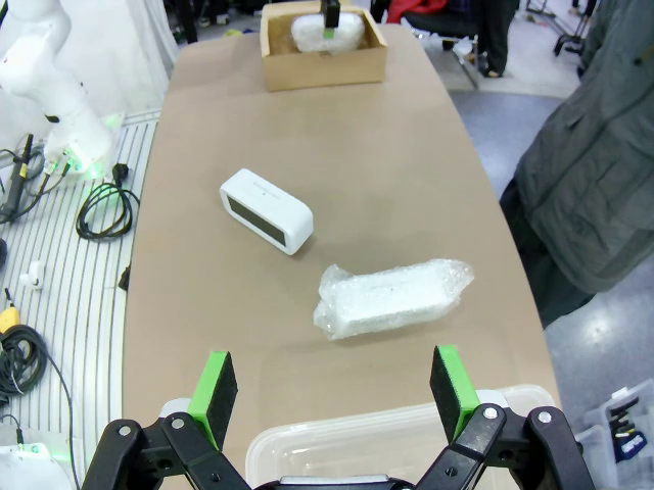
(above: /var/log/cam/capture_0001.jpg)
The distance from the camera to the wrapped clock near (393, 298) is 42 centimeters.
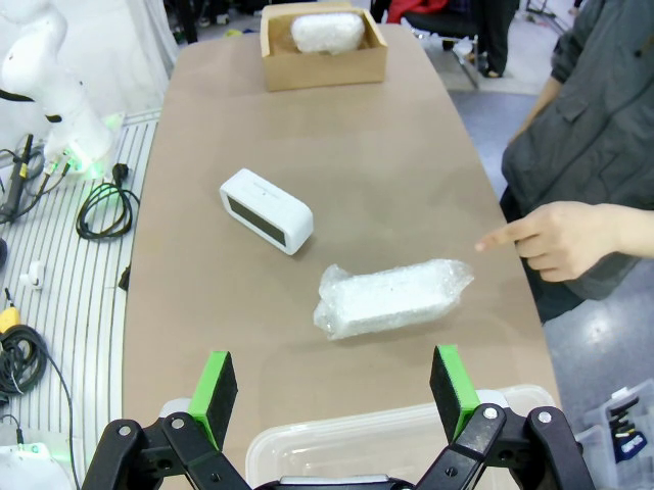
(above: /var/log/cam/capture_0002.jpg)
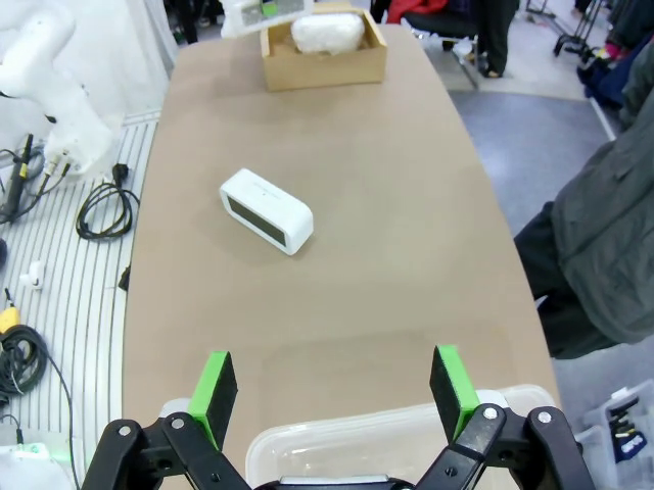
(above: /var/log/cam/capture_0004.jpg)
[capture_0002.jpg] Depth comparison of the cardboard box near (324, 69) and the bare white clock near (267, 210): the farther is the cardboard box.
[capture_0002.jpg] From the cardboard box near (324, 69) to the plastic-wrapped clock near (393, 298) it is 49 centimeters.
